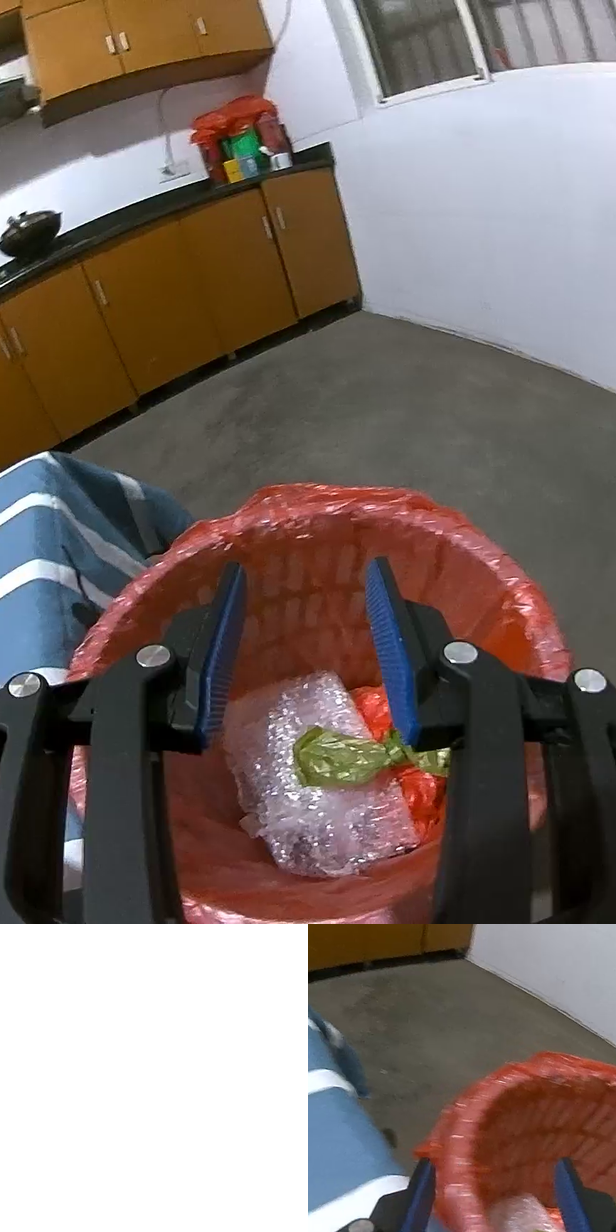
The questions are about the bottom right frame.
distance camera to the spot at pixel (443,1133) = 244 mm
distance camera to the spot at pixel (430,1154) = 236 mm
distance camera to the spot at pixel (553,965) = 1577 mm
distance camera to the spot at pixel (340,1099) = 248 mm
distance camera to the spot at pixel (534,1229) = 323 mm
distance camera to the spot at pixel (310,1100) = 239 mm
